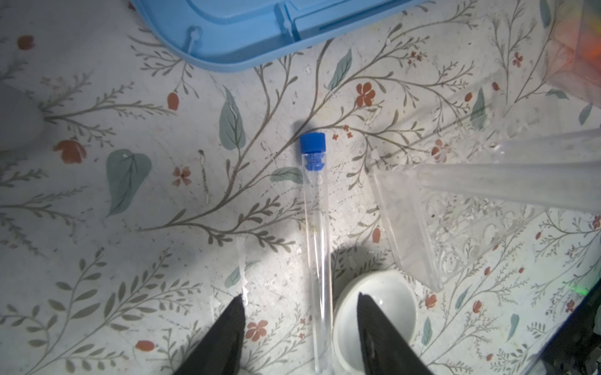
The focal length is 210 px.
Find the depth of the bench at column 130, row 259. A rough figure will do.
114 mm.
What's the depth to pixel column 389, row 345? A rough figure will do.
Roughly 66 mm.
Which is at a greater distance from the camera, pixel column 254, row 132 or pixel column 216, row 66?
Pixel column 254, row 132 lies farther out.
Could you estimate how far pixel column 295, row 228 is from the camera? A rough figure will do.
I'd say 139 mm.
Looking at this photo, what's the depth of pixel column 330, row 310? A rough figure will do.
Around 141 mm.
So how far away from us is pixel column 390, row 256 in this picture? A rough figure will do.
Around 163 mm.
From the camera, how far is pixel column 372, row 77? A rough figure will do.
Estimated at 145 mm.
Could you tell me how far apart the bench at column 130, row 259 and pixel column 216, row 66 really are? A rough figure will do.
It comes to 106 mm.
